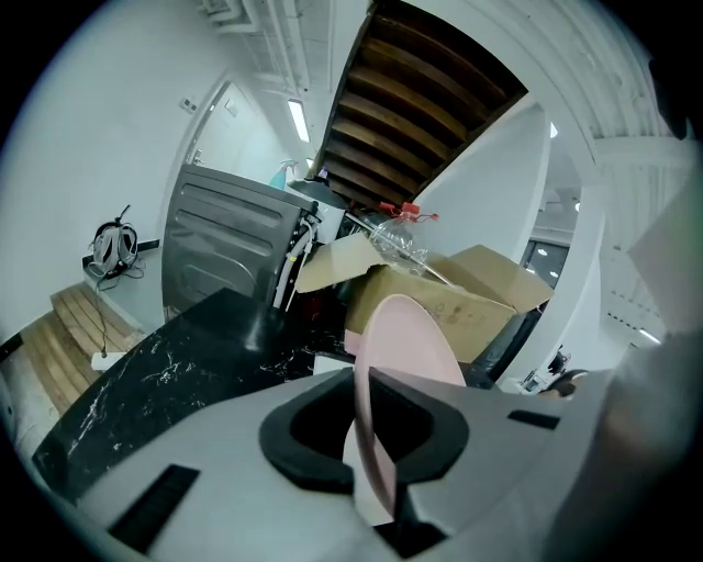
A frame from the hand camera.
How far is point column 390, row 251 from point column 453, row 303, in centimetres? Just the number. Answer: 25.6
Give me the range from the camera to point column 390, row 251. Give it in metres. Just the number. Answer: 0.544
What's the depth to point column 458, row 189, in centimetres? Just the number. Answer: 131.9
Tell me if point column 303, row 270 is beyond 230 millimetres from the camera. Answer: Yes
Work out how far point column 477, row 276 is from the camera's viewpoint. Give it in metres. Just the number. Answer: 0.724
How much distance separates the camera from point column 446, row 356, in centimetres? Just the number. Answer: 18.1
